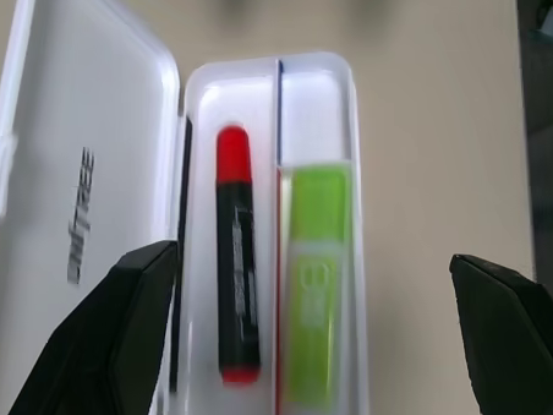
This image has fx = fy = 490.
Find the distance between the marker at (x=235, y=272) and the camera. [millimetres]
215 millimetres

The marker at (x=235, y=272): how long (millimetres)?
123 millimetres

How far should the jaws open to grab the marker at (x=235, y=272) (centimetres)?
1.6 centimetres

